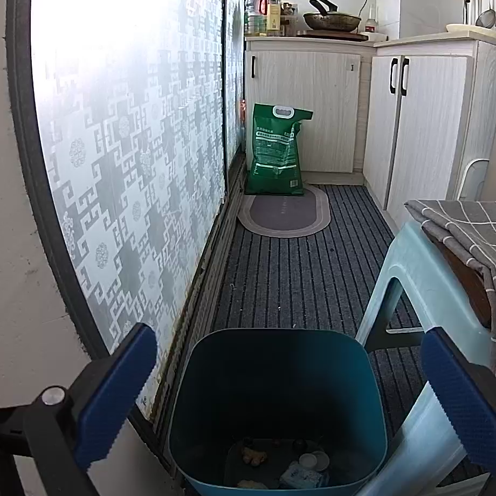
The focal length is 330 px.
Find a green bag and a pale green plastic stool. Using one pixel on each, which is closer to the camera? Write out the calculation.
Green bag: pixel (275, 172), depth ~ 145.8 cm
Pale green plastic stool: pixel (425, 450), depth ~ 26.9 cm
Comparison: 26.9 < 145.8
Closer to the camera: pale green plastic stool
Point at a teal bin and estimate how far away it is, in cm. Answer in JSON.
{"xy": [248, 384], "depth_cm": 46.1}
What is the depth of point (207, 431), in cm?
41.6
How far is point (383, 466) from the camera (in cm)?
33.2
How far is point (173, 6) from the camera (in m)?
0.459
